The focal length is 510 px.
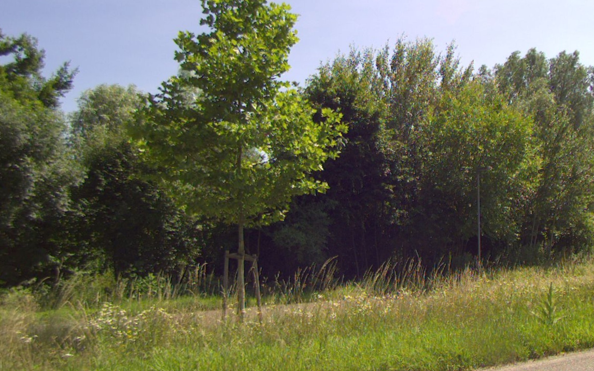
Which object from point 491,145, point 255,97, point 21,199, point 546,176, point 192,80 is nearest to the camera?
point 192,80

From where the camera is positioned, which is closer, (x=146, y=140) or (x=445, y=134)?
(x=146, y=140)

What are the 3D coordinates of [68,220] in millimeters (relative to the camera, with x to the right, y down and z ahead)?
(-7814, 1221, 18746)

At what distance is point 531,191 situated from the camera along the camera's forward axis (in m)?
23.3

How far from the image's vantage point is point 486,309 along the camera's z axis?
25.9 feet

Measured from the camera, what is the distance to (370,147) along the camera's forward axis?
19199 millimetres

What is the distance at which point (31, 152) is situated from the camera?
17305mm

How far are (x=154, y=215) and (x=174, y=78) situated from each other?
1027cm

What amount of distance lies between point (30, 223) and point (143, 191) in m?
5.56

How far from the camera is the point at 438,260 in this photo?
2017 cm

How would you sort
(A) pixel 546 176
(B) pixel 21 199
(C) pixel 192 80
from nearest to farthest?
(C) pixel 192 80, (B) pixel 21 199, (A) pixel 546 176

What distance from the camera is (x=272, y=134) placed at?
10.6 m

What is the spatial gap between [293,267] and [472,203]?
8.01m

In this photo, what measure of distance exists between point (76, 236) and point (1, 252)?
2.45 metres

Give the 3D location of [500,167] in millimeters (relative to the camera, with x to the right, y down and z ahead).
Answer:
(8037, -696, 19314)

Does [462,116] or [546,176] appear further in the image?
[546,176]

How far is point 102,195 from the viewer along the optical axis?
20230 mm

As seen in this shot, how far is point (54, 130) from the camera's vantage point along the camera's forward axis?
17875 millimetres

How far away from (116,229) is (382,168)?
10.0m

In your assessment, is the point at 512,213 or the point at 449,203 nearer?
the point at 449,203

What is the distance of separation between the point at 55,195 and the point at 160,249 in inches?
155

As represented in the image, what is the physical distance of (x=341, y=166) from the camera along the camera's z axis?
19458 mm

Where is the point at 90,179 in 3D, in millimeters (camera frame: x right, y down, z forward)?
(-7477, -177, 19911)
